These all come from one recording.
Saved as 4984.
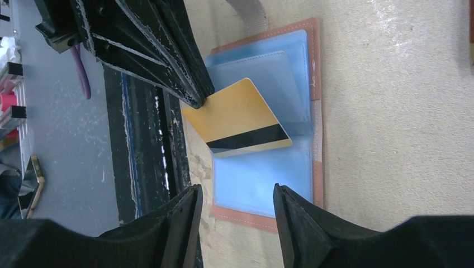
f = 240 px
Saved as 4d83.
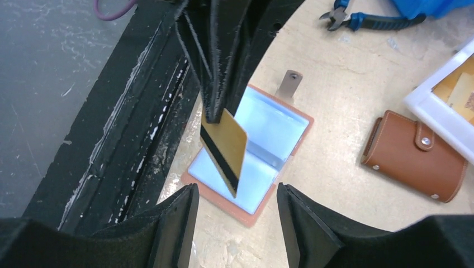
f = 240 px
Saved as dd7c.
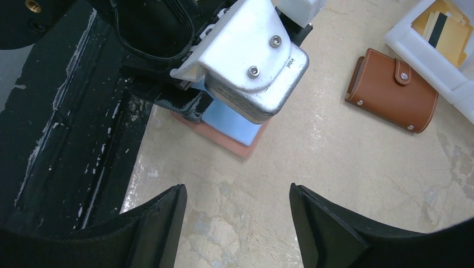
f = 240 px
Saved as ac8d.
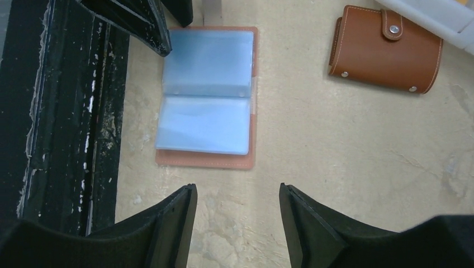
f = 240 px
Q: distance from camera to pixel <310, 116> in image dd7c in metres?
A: 0.303
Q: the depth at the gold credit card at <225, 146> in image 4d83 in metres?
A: 0.178
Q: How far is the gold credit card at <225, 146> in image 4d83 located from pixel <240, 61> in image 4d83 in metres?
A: 0.061
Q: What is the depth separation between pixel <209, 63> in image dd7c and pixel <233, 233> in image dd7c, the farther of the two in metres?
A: 0.154
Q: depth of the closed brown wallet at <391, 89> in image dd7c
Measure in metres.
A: 0.301
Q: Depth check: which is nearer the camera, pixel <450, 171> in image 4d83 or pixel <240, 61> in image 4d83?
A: pixel <240, 61> in image 4d83
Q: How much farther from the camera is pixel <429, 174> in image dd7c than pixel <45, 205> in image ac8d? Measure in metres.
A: 0.044
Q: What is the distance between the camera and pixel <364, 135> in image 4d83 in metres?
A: 0.315
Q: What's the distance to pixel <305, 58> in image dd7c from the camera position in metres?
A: 0.117
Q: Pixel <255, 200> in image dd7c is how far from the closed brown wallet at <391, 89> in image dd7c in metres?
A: 0.219
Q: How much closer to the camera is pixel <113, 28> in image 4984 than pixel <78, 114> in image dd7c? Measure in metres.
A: 0.120
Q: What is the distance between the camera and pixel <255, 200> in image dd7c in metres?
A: 0.275
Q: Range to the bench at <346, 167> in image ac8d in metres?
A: 0.256
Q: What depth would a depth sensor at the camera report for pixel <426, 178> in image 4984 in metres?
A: 0.138
